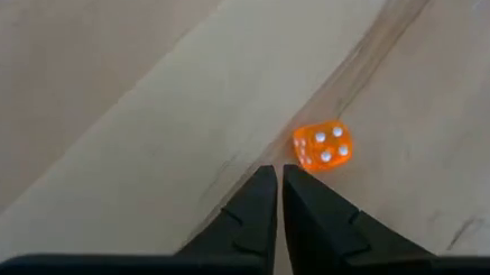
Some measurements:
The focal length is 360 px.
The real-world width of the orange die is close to 18 millimetres.
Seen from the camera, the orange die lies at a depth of 112 millimetres.
